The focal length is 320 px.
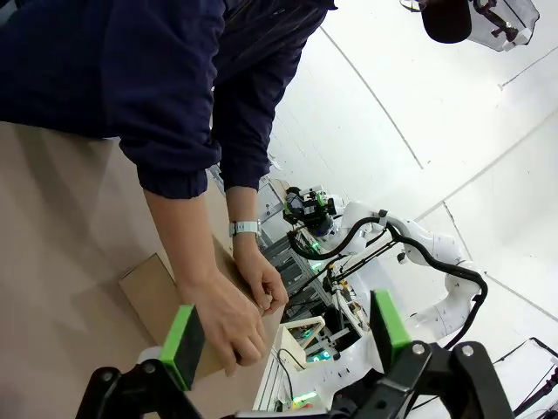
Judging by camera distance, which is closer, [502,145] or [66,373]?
[66,373]

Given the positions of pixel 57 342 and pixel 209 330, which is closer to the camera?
pixel 57 342

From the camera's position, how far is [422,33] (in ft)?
12.063

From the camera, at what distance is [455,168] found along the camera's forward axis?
380.6 cm

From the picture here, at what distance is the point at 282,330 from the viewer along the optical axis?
4.603 feet

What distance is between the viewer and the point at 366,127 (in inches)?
158.25

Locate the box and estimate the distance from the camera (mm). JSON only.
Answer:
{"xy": [144, 292], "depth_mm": 394}

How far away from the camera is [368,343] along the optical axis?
891mm

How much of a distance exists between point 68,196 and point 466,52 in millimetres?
4907

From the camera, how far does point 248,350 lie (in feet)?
1.291

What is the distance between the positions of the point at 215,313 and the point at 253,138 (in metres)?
0.423

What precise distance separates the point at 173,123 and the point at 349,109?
4070 millimetres

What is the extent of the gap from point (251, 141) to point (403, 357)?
635 millimetres

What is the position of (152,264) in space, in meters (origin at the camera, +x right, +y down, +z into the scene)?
(-0.168, 0.066, 0.387)

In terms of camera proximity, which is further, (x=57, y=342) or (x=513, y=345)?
(x=513, y=345)

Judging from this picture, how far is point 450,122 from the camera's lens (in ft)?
12.343

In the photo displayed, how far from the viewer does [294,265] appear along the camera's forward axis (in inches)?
108.04

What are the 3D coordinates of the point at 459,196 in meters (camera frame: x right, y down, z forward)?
(2.437, -0.236, 3.824)
